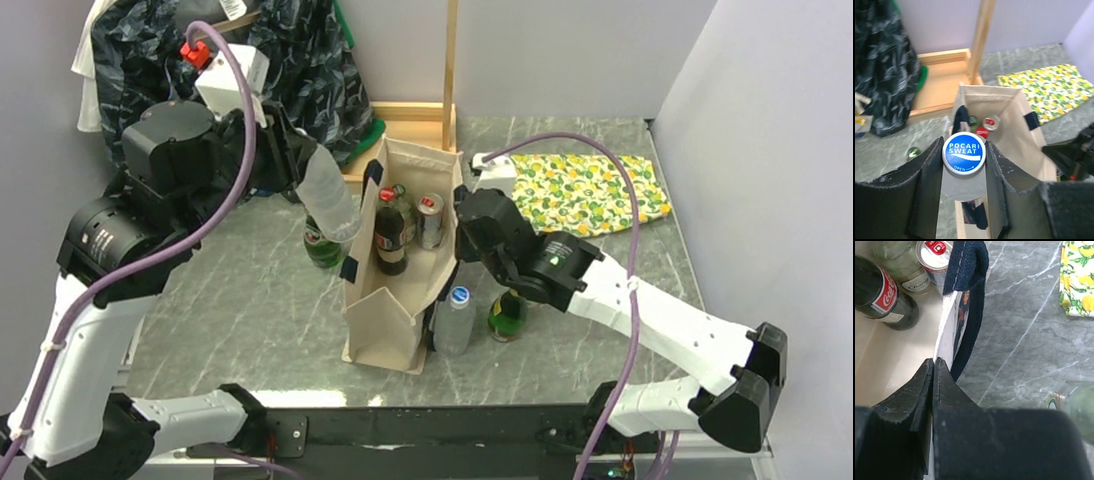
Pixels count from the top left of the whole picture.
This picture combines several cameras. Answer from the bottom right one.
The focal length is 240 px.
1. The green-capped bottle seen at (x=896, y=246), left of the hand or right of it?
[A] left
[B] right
[A]
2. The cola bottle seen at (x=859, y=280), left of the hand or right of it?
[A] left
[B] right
[A]
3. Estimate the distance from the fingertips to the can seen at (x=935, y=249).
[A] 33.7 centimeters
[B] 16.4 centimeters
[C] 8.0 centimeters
[B]
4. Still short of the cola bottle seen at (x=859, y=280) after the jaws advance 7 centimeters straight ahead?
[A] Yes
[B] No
[A]
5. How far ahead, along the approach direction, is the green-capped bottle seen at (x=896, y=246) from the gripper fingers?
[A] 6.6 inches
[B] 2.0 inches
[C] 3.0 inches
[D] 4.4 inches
[A]
